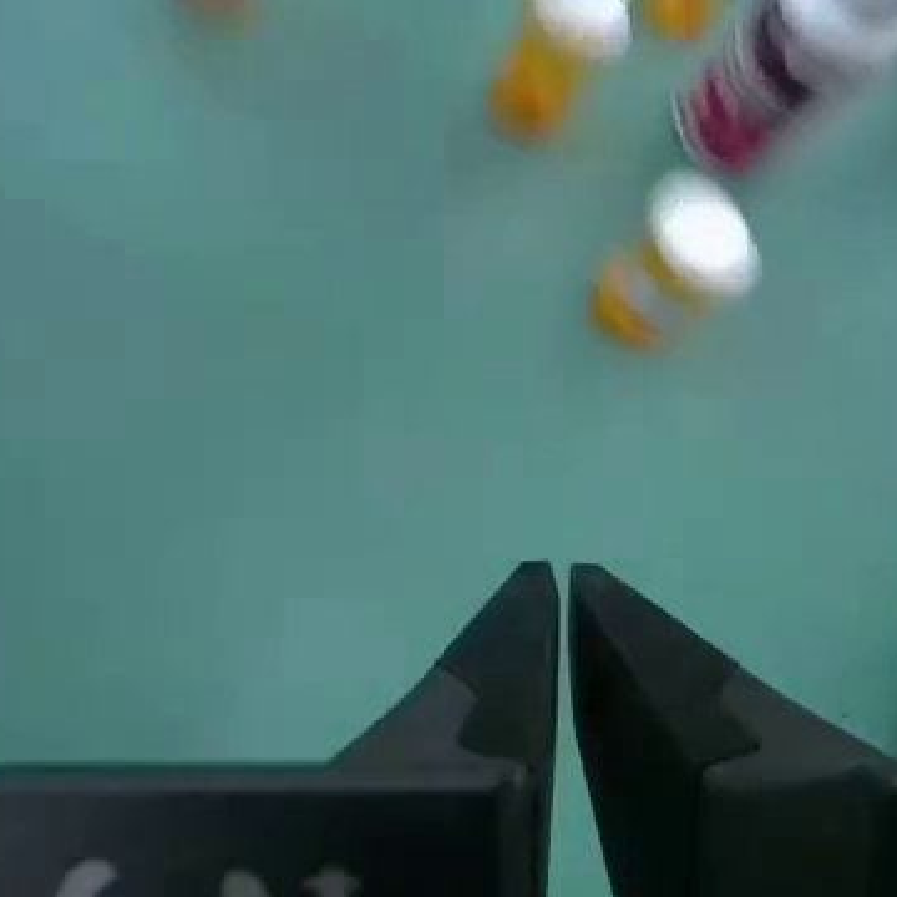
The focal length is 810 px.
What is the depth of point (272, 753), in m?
0.26
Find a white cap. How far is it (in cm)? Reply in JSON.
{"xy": [696, 220], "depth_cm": 32.0}
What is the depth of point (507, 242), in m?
0.36
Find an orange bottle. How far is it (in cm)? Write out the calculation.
Location: (686, 270)
Opposite edges: (630, 345), (729, 199)
Apparent size = sqrt((729 - 630)^2 + (345 - 199)^2) = 176 px
Actual size: about 7.5 cm
Distance = focal length * actual size / apparent size = 810 * 7.5 / 176 = 34.5 cm
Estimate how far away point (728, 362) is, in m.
0.39
